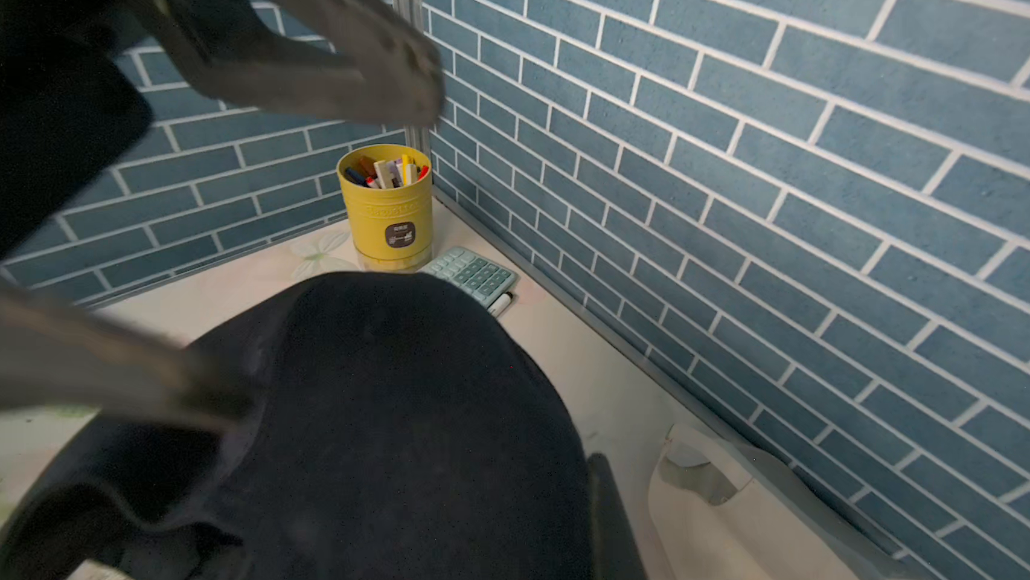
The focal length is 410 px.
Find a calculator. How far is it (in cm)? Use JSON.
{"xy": [460, 266], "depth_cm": 64.3}
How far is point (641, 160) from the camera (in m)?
0.497
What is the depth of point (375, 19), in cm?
8.4
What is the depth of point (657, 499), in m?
0.387
